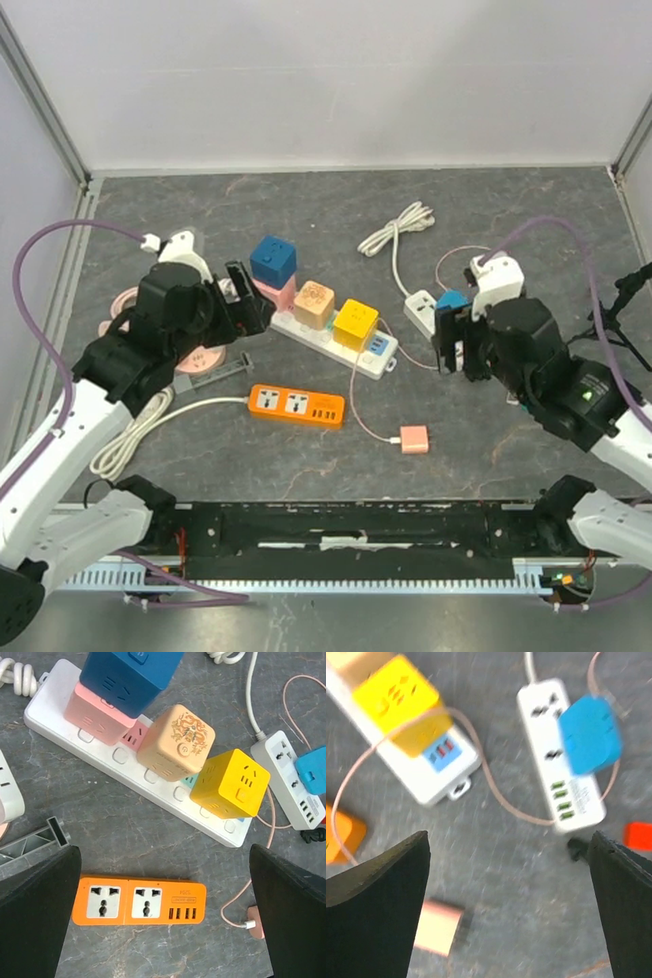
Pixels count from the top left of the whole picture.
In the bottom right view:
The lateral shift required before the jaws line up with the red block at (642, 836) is 12.9 cm right.
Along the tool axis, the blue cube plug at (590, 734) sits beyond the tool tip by 14.6 cm.
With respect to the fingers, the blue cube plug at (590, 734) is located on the right.
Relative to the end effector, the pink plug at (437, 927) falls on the left.
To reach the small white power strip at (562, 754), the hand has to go right.
